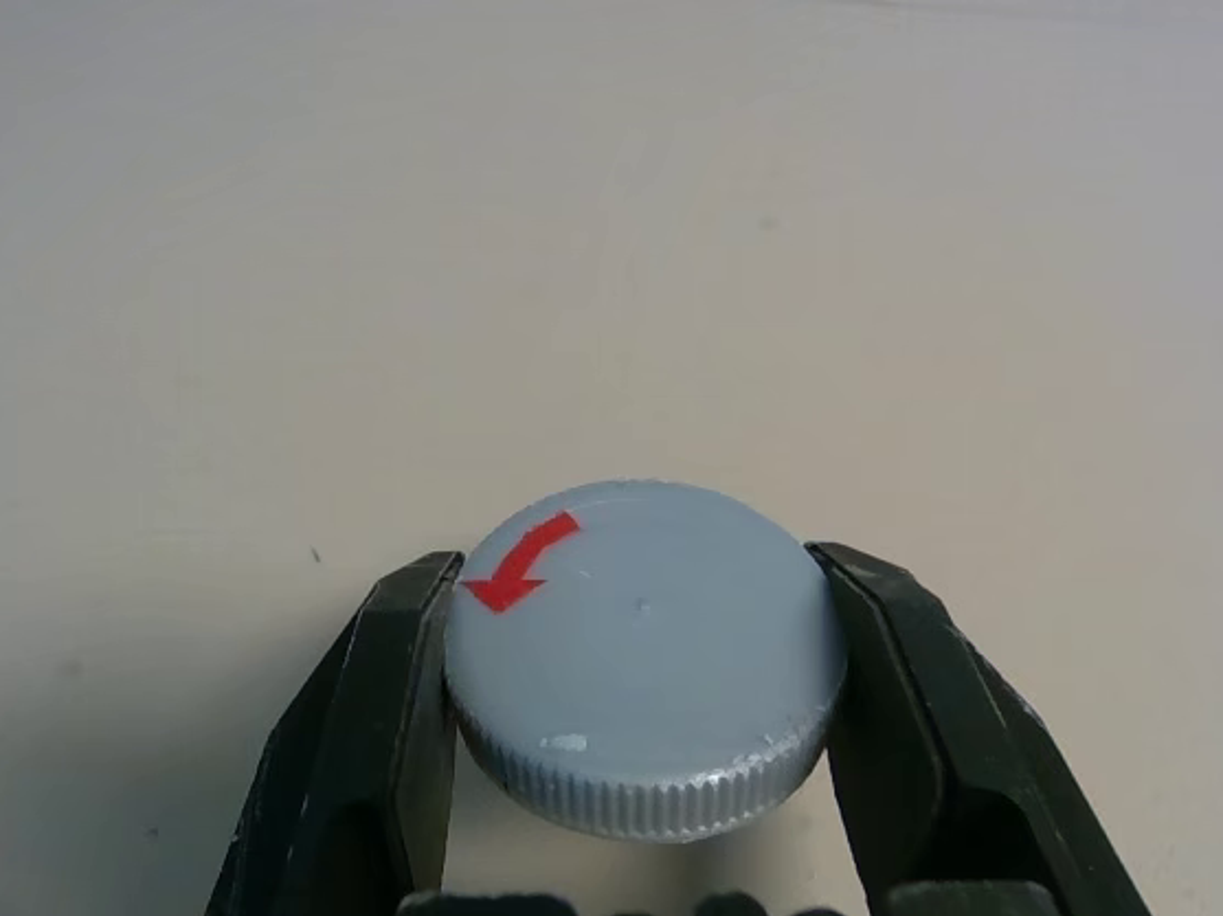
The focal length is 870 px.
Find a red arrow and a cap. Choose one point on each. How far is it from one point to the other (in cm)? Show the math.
Red arrow: pixel (517, 567), depth ~ 11.4 cm
Cap: pixel (646, 653), depth ~ 10.5 cm
Difference in the image plane ~ 1.9 cm
Depth difference = 11.4 - 10.5 = 0.9 cm
Distance = sqrt(difference in the image plane**2 + depth difference**2) = sqrt(1.9**2 + 0.9**2) = 2.1 cm
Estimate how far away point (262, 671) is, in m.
0.16
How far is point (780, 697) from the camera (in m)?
0.10
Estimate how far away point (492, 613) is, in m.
0.11
